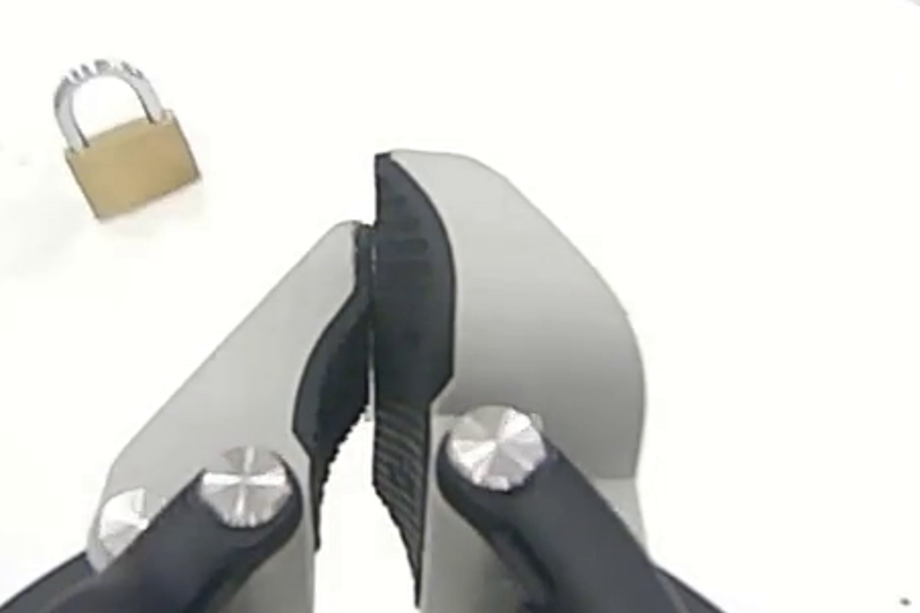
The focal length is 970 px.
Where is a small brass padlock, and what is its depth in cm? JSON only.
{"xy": [141, 157], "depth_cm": 37.3}
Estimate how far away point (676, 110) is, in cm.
35.0
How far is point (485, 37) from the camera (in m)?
0.410
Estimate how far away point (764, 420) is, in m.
0.255
